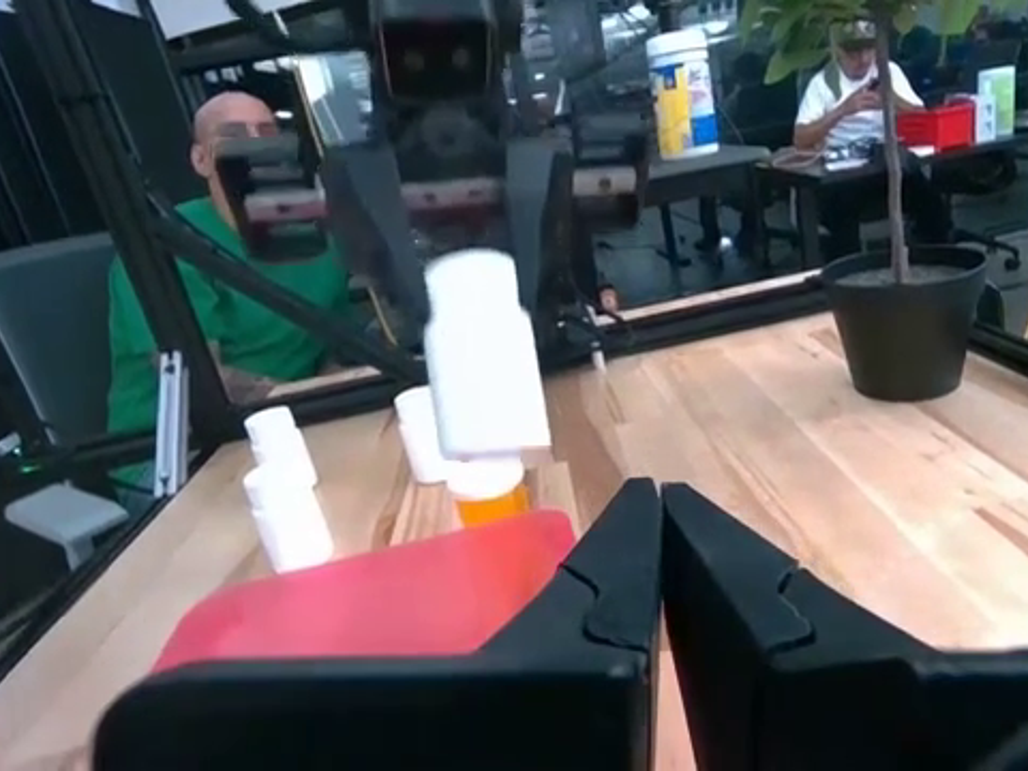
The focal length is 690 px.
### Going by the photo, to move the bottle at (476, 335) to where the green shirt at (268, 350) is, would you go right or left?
Left.

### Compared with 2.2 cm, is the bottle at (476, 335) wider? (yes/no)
Yes.

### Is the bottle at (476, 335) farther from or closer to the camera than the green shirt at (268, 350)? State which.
Closer.

